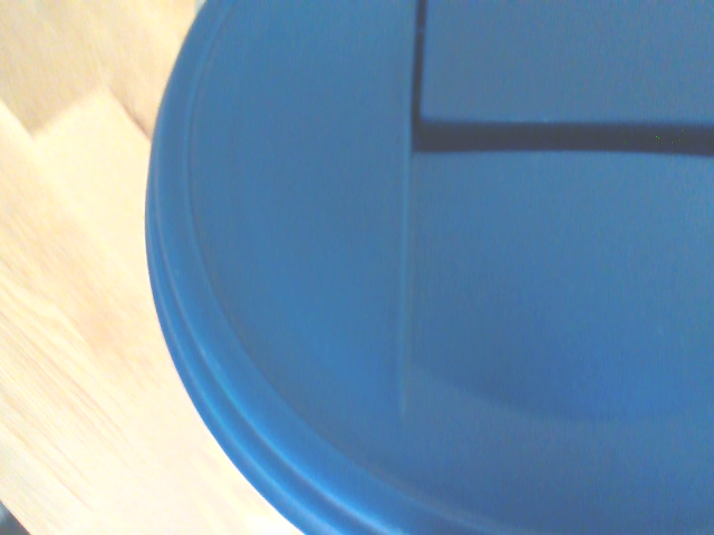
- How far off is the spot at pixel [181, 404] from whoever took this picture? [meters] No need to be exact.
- 0.42 m
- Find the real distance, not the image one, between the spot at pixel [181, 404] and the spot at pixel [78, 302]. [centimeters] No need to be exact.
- 9 cm
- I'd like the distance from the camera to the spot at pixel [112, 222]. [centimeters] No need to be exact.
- 40 cm
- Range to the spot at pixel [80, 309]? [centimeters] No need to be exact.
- 41 cm
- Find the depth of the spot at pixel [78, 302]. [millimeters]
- 405 mm
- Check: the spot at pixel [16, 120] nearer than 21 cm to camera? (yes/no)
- No
